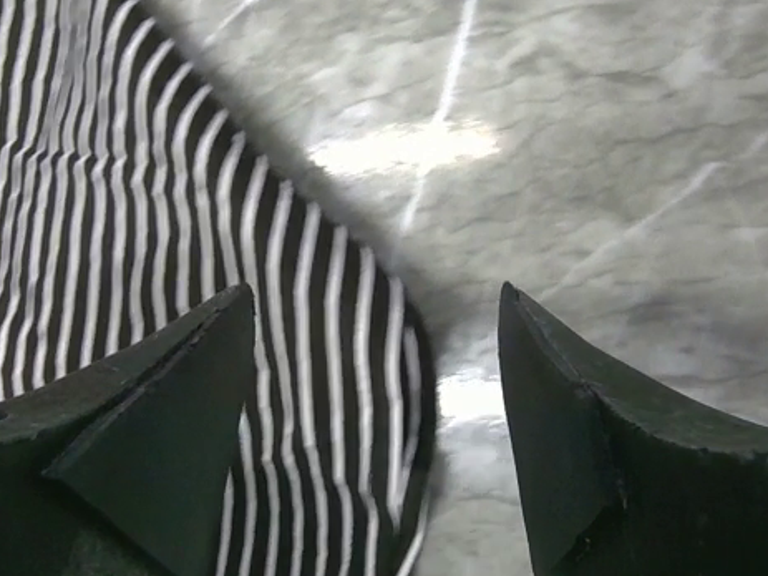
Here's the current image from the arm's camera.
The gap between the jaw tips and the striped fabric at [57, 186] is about 0.186 m.
